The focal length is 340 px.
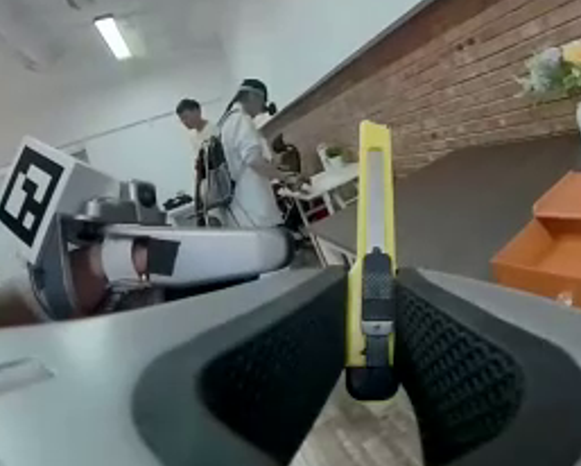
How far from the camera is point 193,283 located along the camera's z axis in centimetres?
20.2

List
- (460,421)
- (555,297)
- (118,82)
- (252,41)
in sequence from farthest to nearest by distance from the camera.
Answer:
(118,82) > (252,41) > (555,297) > (460,421)

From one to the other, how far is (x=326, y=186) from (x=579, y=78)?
1.547 m

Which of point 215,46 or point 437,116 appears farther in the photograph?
point 215,46

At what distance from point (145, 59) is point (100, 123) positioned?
1.150 m

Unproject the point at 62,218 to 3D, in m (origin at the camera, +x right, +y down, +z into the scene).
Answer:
(-0.133, -0.001, 0.195)

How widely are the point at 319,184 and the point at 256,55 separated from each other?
212.1cm

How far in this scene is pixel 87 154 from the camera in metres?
4.887

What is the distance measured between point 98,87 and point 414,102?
490.4 cm

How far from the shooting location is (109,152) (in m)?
4.944

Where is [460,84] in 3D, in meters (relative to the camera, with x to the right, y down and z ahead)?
(0.703, -0.589, 1.211)

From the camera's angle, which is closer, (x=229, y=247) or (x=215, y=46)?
(x=229, y=247)

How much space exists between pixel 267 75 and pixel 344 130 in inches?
54.20

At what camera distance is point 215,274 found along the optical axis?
0.657ft

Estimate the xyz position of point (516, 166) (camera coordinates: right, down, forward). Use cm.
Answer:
(65.7, -15.9, 85.8)

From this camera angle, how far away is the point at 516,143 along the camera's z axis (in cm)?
105.7

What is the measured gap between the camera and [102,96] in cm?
470.0

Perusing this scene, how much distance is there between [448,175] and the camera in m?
1.123

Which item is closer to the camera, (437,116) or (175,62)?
(437,116)

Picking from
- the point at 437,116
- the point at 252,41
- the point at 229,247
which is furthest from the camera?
the point at 252,41

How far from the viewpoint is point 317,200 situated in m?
2.193

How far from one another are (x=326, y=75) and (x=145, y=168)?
3.829 m

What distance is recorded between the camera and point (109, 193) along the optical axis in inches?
9.48
